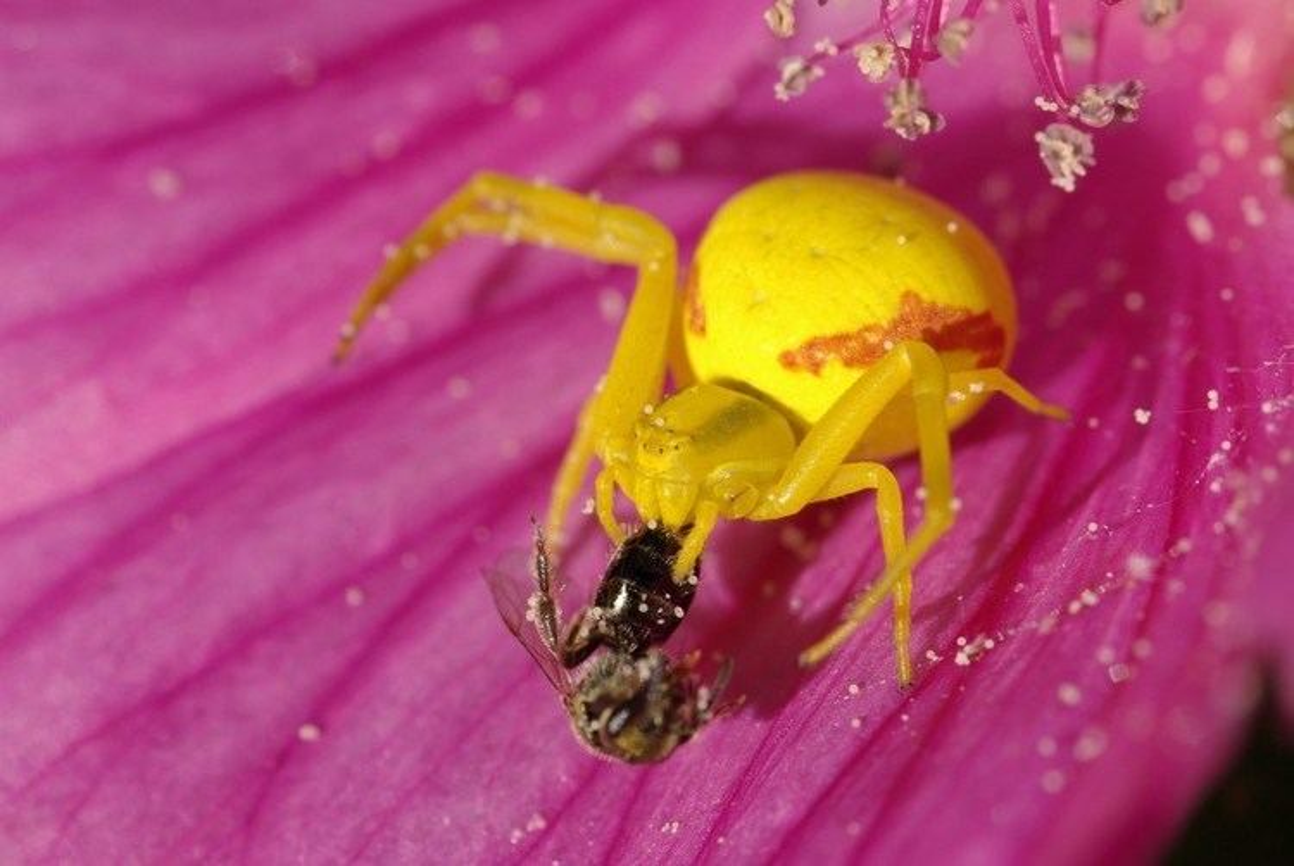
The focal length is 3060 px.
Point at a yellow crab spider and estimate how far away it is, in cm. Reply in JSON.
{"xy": [766, 357], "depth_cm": 5.8}
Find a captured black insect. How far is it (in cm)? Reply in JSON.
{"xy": [632, 658], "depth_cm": 5.6}
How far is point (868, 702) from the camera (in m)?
0.055
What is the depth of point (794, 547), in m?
0.061
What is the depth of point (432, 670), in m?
0.062
